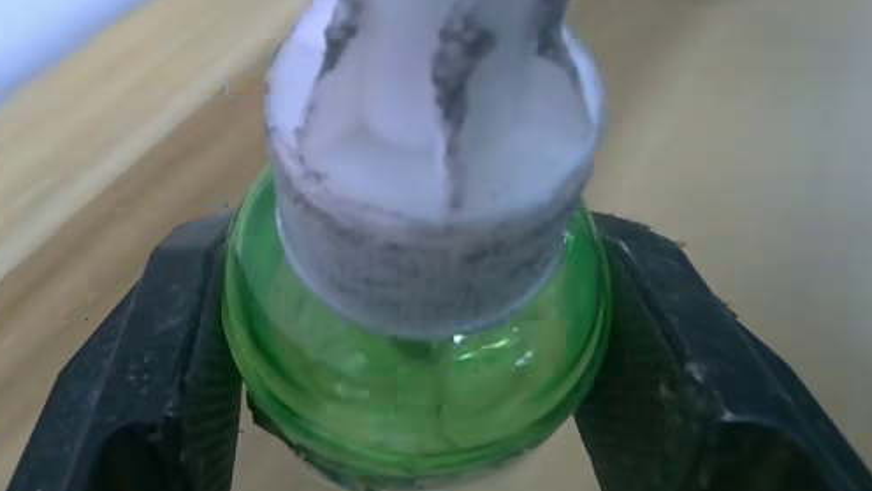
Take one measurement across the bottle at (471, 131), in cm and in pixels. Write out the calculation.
True size ~ 2.8 cm
Opposite edges: (268, 131), (602, 131)
Size in pixels = 602 - 268 = 334 px
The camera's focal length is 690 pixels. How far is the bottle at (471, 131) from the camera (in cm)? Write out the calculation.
Depth = focal length * true size / size in pixels = 690 * 2.8 / 334 = 5.8 cm
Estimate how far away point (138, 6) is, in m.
0.29
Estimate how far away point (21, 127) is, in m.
0.23
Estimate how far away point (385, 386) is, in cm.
6.3
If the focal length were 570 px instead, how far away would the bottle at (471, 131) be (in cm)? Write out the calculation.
Depth = focal length * true size / size in pixels = 570 * 2.8 / 334 = 4.8 cm
